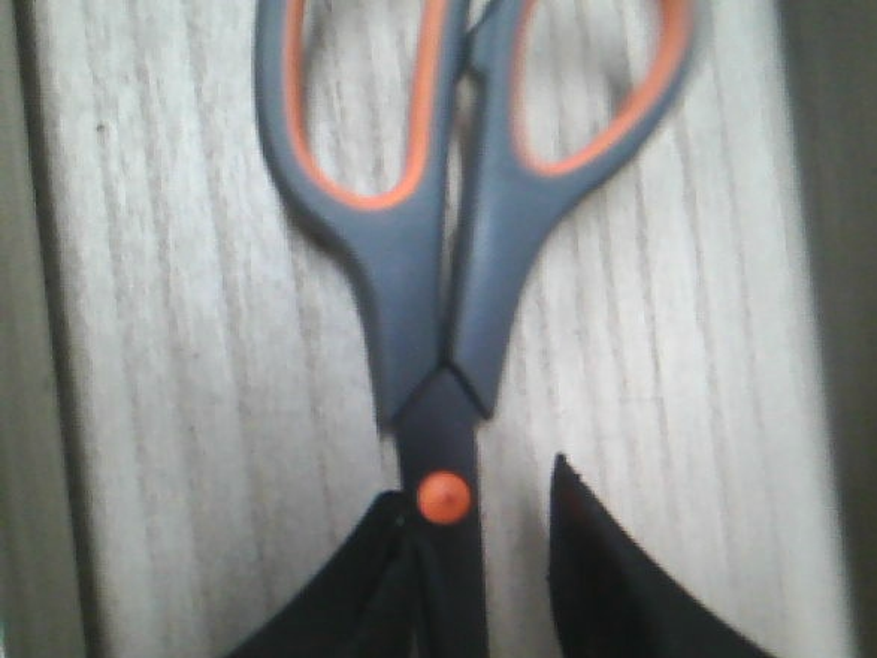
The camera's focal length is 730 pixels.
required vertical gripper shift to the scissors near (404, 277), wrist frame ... up by 32 mm
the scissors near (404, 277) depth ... 146 mm
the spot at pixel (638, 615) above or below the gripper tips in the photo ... below
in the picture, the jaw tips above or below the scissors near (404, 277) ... below
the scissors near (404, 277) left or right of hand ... left
